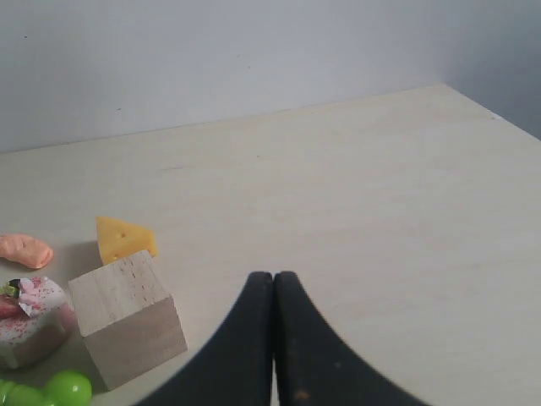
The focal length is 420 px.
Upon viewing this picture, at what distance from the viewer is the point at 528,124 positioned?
0.793m

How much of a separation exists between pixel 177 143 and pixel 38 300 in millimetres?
346

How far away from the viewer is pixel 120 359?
296 millimetres

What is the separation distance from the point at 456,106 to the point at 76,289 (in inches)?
23.14

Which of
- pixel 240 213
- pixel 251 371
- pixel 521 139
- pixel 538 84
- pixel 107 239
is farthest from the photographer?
pixel 538 84

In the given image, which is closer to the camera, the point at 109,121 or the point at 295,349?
the point at 295,349

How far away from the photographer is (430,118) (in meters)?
0.624

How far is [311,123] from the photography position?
65.0cm

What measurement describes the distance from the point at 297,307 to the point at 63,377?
10.38 inches

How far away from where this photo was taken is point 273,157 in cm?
56.7

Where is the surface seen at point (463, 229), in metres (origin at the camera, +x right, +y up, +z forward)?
(0.191, -0.044, 0.414)

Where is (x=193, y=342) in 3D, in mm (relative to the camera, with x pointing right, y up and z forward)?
(-60, -125, 331)

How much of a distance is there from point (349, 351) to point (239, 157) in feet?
1.658

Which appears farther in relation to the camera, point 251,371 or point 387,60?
point 387,60

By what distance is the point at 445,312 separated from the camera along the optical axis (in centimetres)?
33.4

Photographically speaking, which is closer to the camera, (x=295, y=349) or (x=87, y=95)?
(x=295, y=349)

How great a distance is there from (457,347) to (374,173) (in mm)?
244

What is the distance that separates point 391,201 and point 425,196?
3.8 cm

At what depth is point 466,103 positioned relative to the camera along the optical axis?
2.148 ft

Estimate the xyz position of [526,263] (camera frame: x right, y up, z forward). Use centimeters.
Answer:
(22.6, -6.9, 37.0)

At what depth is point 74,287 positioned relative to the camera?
307 mm

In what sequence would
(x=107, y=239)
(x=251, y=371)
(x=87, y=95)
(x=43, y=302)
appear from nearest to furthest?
1. (x=251, y=371)
2. (x=43, y=302)
3. (x=107, y=239)
4. (x=87, y=95)

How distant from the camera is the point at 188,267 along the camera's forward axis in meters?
0.403
